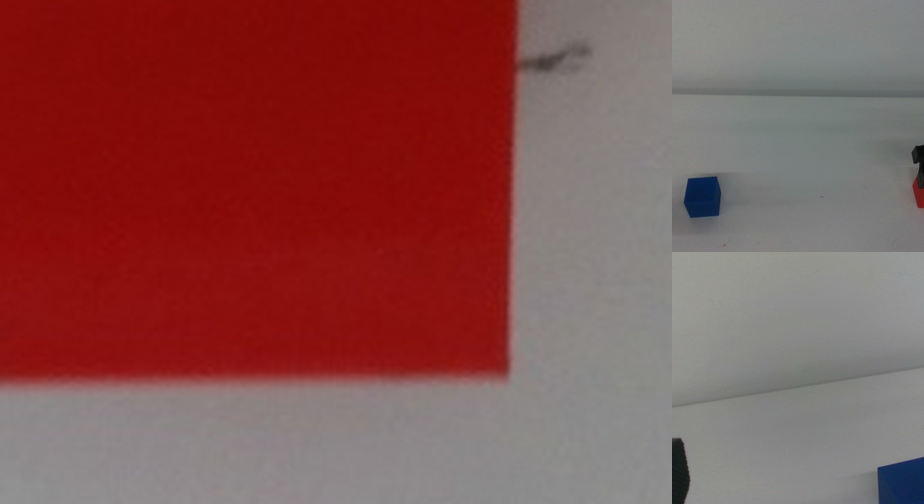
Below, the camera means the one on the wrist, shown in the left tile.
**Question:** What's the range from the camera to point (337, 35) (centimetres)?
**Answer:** 13.2 centimetres

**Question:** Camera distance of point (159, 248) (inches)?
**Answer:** 5.4 inches

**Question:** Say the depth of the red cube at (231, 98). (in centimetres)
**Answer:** 13.3 centimetres

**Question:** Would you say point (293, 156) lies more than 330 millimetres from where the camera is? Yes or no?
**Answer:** no

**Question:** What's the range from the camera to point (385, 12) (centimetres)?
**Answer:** 13.1 centimetres

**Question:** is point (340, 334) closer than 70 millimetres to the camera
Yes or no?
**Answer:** no

